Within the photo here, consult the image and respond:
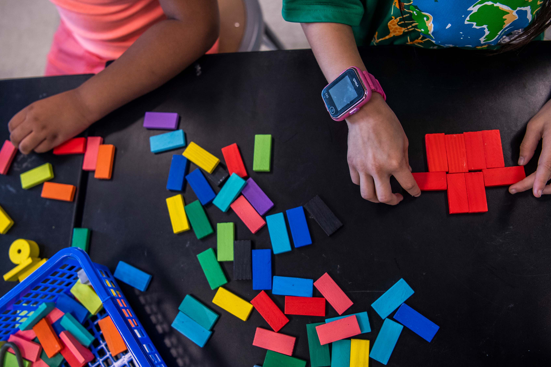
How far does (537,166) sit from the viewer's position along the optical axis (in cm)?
61

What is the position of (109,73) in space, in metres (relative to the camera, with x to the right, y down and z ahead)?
(-0.36, -0.23, 0.75)

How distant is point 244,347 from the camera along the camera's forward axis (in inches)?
24.4

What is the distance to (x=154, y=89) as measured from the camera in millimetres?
771

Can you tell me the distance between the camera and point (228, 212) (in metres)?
0.68

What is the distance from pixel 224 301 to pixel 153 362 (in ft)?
0.48

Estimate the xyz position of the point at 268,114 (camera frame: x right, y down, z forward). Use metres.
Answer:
(-0.01, -0.14, 0.71)

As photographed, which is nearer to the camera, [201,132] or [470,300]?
[470,300]

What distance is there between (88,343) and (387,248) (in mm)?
566

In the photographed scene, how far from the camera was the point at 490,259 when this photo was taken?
60cm

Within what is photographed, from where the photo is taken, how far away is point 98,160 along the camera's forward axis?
2.43 feet

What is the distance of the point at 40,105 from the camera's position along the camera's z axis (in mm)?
758

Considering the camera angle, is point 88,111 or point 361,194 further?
point 88,111

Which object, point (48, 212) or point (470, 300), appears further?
point (48, 212)

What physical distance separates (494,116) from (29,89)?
99cm

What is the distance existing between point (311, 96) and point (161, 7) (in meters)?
0.41

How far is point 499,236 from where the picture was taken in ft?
2.01

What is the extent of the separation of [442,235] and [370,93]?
274 millimetres

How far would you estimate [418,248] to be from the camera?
62 centimetres

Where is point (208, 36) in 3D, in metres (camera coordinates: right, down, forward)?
(-0.15, -0.32, 0.77)

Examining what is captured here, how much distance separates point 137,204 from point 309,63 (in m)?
0.45
